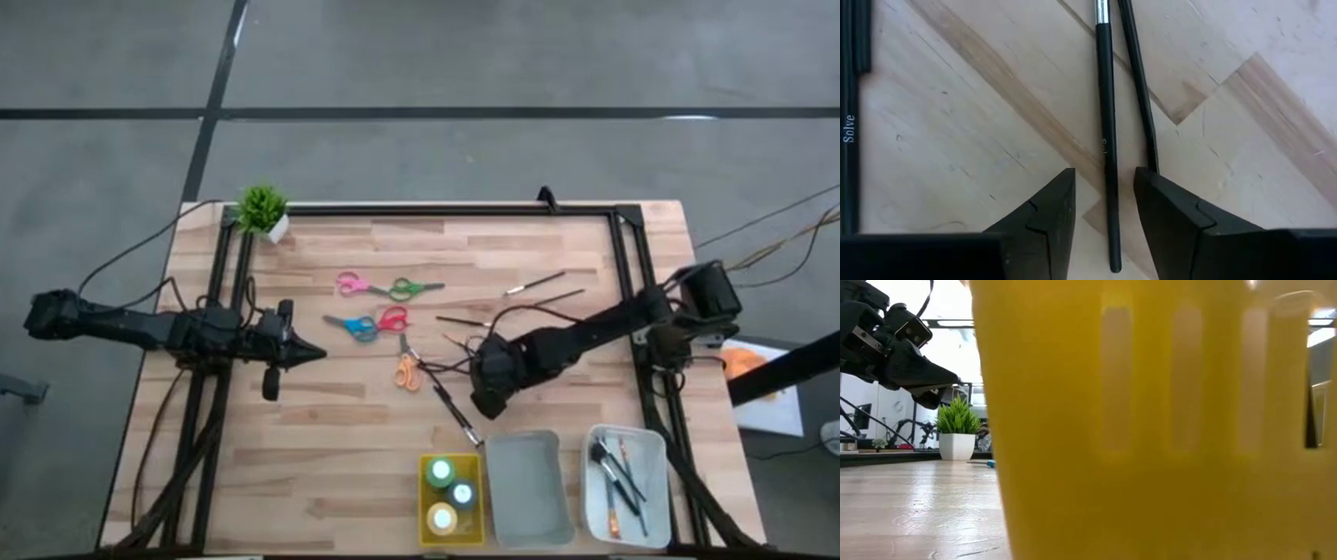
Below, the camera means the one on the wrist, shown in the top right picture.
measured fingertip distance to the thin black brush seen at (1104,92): 39 millimetres.
